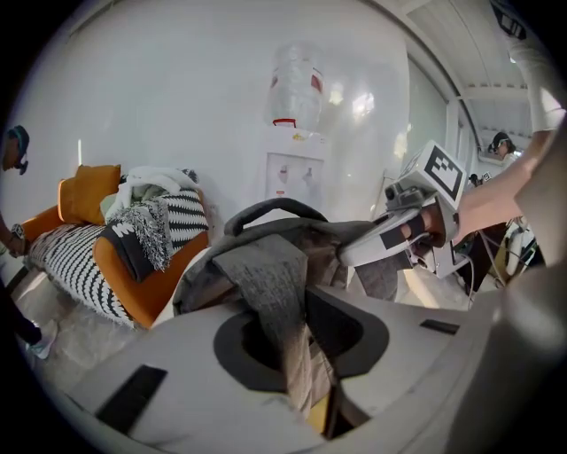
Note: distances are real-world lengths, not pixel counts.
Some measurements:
The vector from the spot at pixel <265, 219> to the spot at pixel <186, 182> has a length of 16.0 inches.
From the spot at pixel <308, 109> to the spot at pixel <358, 154> it is 21.9 inches.
Of the spot at pixel <300, 194> and the spot at pixel <342, 171>, the more remote from the camera is the spot at pixel <342, 171>.
Comparing the spot at pixel <308, 109> with the spot at pixel <252, 158>, the object at greater depth is the spot at pixel <252, 158>.
The spot at pixel <186, 182> is at a depth of 19.8 inches.
The spot at pixel <252, 158> and the spot at pixel <300, 194> sit about 14.6 inches from each other.
